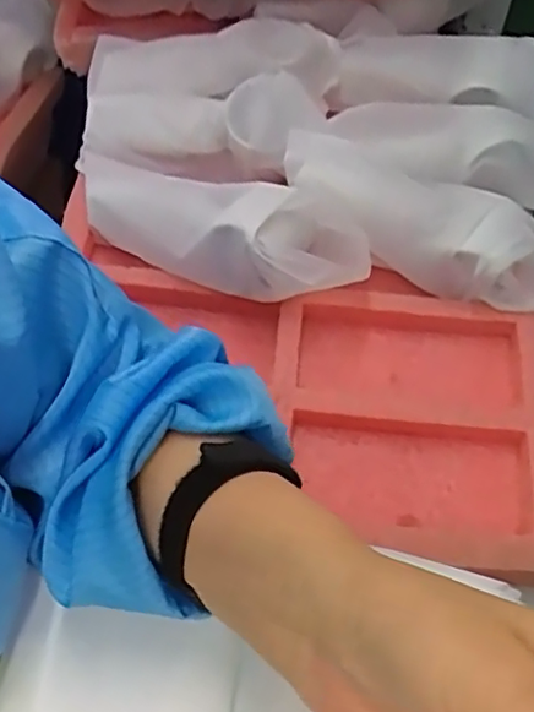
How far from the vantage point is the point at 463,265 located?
1.468ft

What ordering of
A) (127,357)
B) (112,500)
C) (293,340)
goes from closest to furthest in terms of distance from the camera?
(112,500), (127,357), (293,340)

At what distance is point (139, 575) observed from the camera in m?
0.28

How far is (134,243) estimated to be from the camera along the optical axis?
0.47 m

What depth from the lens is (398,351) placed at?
46.4 cm

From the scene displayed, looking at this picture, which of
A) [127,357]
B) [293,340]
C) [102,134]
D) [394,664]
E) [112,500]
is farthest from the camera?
[102,134]

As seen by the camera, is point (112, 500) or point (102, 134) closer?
point (112, 500)

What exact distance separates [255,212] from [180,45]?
0.21 metres

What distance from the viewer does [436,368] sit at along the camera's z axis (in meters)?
0.45

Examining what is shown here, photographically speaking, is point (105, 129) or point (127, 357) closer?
point (127, 357)

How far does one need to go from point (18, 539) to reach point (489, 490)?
269 millimetres

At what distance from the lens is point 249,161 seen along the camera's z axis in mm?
507

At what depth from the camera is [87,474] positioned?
0.29 m

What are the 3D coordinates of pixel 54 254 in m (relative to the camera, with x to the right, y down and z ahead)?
(-0.088, -0.041, 0.289)

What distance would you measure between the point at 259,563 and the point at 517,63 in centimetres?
46.4

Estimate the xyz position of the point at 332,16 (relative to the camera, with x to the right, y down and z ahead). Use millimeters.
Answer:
(54, -276, 598)

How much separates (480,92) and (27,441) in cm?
40.8

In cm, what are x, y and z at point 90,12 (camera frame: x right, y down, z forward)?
(-15.8, -30.2, 64.8)

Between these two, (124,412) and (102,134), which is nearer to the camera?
(124,412)

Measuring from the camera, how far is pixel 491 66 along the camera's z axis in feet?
1.77

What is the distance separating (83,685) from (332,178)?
345 mm

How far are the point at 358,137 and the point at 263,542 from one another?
1.100ft

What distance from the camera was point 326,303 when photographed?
18.36 inches
